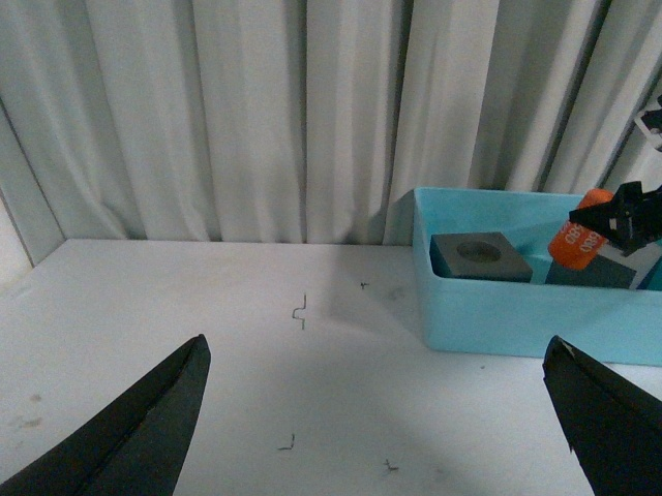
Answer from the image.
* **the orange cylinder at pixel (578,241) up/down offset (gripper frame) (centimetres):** 14.3 down
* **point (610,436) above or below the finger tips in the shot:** below
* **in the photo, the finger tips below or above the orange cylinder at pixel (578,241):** below
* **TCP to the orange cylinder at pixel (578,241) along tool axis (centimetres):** 31.8
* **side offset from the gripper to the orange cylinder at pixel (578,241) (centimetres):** 26.3 to the right
